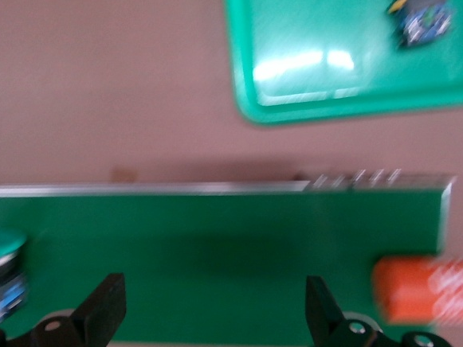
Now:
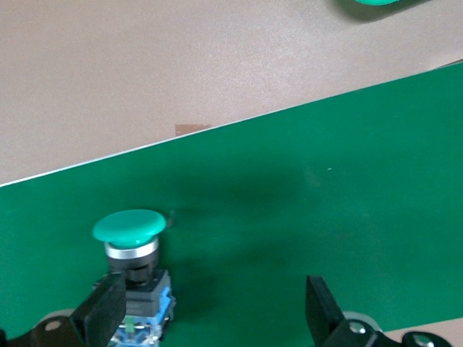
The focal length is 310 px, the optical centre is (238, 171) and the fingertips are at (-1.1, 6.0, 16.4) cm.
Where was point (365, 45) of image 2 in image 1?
[256, 143]
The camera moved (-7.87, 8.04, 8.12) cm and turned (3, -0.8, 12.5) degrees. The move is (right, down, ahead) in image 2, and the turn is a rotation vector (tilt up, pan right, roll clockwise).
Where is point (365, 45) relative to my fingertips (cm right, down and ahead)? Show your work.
Same point in image 1: (256, 143)
Lens distortion: small
With the camera's turn undone = (256, 143) rotated by (-3, 0.8, -12.5) degrees = (256, 155)
Disparity in y = 155 − 45 = 110 px
Pixels from centre = 155 − 171 = -16 px
Depth = (focal length × move down − pixels from centre × move ahead) ÷ disparity = (310 × 8.04 − (-16) × 8.12) ÷ 110 = (2492.4 − (-129.92)) ÷ 110 = 2622.32 ÷ 110 = 23.8 cm
Right of the camera ≈ 9.9 cm
Down from the camera ≈ -9.8 cm
Offset = (right, down, depth) − fingertips = (9.9, -9.8, 23.8) − (-1.1, 6.0, 16.4) = (11.0, -15.8, 7.4) cm
Would closing now pinch that exact spot? no
